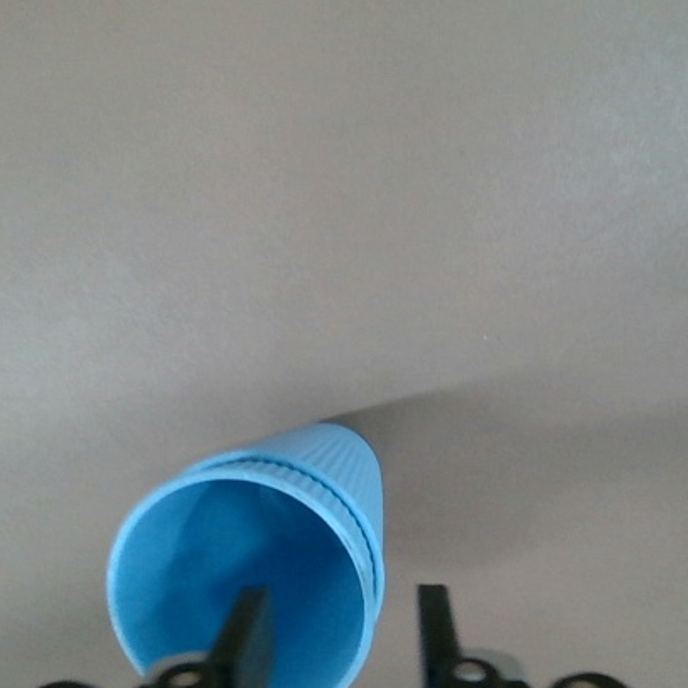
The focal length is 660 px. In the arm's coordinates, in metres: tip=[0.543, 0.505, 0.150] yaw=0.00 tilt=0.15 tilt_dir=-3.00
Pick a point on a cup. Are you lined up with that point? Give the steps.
Cup: pixel (277, 513)
Going straight down, the gripper lands at: (358, 580)
Error right in the image ≈ -0.054 m
Error up in the image ≈ -0.015 m (measured parallel to the ground, though from here the point appears above the landing spot)
Image right, in the arm's axes = (cos(yaw), sin(yaw)) = (cos(0.00), sin(0.00)) = (1.000, 0.000)
Image up, in the arm's axes = (-sin(yaw), cos(yaw)) = (0.000, 1.000)
Move = error right × image right + error up × image up = -0.054 × (1.000, 0.000) + (-0.015) × (0.000, 1.000) = (-0.054, -0.015) m
New position = tip + move = (0.543, 0.505) + (-0.054, -0.015) = (0.489, 0.490) m
Length of the move = √((-0.054)² + (-0.015)²) = 0.056 m
Lined up (within 0.02 m)? 0.056 ≥ 0.02, so no
